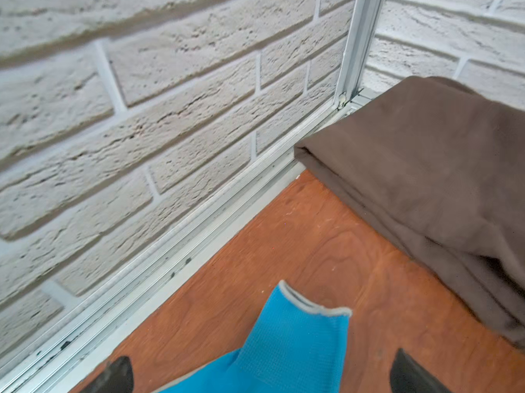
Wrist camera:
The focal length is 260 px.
The distance from the fingertips to the blue glove at pixel (299, 329) is 11.1 centimeters.
